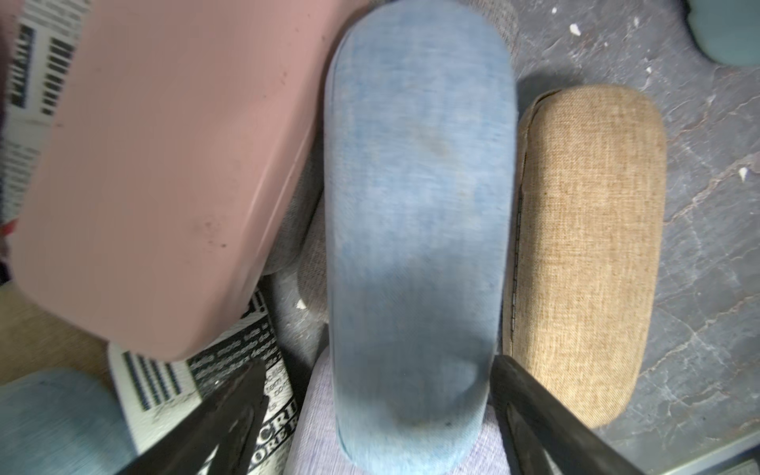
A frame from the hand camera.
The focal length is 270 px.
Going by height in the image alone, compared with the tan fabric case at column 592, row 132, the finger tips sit lower.
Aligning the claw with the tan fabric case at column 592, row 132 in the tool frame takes 9.1 cm right and 7.1 cm up.
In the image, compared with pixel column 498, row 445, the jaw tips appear higher.
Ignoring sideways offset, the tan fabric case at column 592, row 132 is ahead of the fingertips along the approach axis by 5.5 cm.
